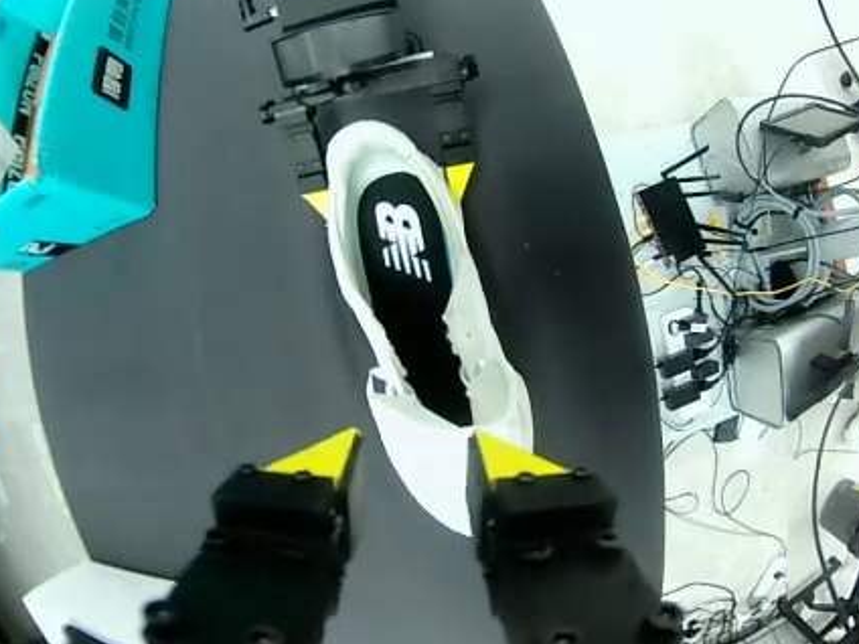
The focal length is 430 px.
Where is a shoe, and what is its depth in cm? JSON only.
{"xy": [398, 270], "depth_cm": 28.8}
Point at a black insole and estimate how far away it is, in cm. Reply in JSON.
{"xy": [398, 225], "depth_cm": 28.9}
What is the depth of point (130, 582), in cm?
33.2
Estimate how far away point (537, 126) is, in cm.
32.4
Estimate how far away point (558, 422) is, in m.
0.308
